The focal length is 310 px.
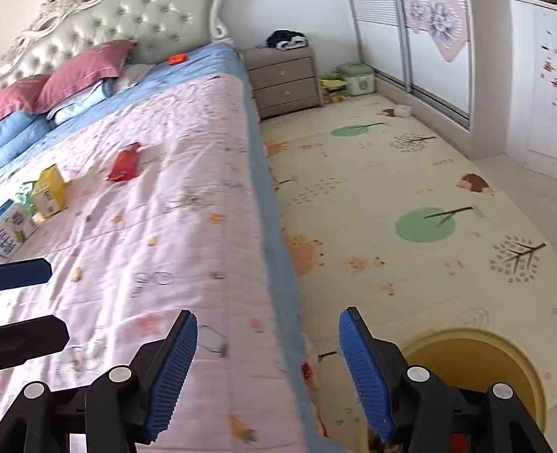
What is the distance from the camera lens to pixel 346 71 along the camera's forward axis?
6.208ft

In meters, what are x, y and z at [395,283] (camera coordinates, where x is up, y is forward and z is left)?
(-0.152, 0.784, -0.318)

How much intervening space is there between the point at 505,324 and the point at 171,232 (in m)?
0.79

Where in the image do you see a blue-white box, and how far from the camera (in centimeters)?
[7, 234], 32.9 centimeters

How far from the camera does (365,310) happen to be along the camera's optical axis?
74.6 centimetres

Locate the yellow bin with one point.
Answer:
(518, 367)

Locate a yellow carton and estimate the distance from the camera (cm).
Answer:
(50,191), 38.4 cm

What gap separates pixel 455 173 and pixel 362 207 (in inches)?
17.49

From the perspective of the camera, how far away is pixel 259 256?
0.28 m

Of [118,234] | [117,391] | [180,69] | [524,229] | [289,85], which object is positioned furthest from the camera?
[289,85]

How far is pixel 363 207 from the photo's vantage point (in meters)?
1.04

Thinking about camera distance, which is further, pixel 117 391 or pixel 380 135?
pixel 380 135

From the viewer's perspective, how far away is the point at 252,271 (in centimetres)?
25.8

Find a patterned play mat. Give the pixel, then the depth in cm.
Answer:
[418, 212], 96.5 cm

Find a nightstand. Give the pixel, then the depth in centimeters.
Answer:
(285, 79), 170.3 centimeters

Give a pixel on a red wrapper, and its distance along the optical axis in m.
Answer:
(124, 162), 0.411 m

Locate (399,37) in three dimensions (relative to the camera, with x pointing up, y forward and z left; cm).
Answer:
(104.3, 137.2, -67.5)

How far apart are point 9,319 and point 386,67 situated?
2.05 m

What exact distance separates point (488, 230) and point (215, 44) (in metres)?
1.73

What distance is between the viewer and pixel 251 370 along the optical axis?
178 mm

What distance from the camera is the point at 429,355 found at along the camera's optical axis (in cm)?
40.9

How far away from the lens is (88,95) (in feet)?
4.49

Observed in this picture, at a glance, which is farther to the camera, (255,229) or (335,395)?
(335,395)
